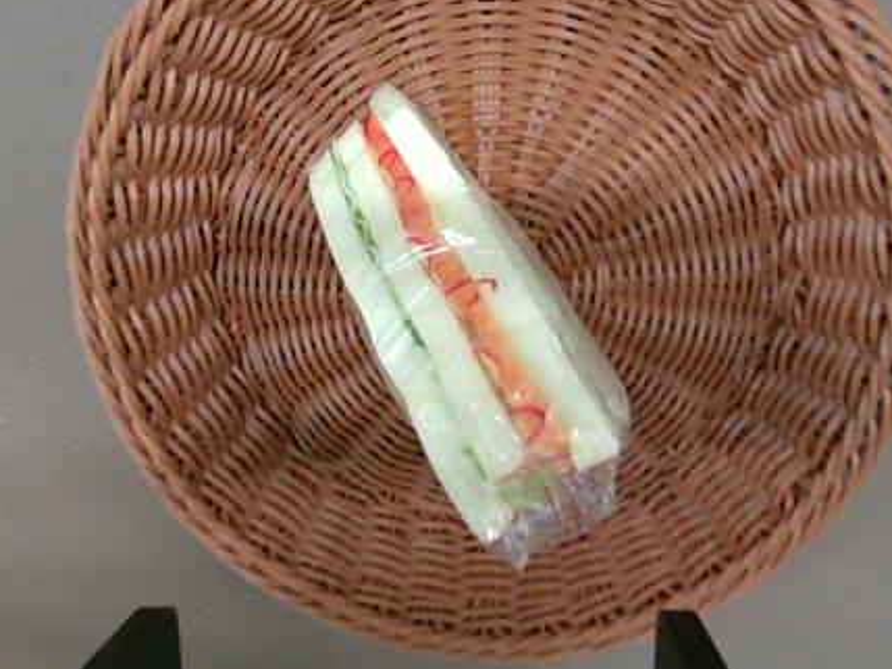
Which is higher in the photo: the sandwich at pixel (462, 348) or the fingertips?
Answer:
The sandwich at pixel (462, 348).
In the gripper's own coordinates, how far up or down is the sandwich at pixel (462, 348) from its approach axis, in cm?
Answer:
Up by 4.5 cm.
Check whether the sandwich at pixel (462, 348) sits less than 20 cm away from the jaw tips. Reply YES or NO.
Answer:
YES.
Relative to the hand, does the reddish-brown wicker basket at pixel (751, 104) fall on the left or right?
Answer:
Right.
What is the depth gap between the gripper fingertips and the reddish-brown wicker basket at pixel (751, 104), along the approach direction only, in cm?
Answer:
About 14.4 cm.
